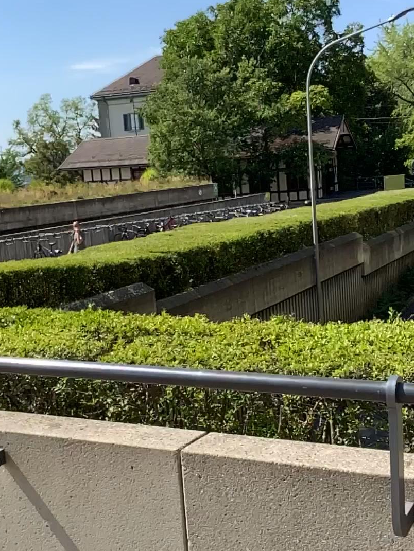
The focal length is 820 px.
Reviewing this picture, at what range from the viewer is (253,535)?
227 cm

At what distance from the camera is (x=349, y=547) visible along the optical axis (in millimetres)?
2133

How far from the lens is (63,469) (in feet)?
8.40

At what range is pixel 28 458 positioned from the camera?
2628 millimetres

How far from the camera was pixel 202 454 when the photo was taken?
91.7 inches

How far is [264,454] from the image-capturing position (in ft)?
7.34
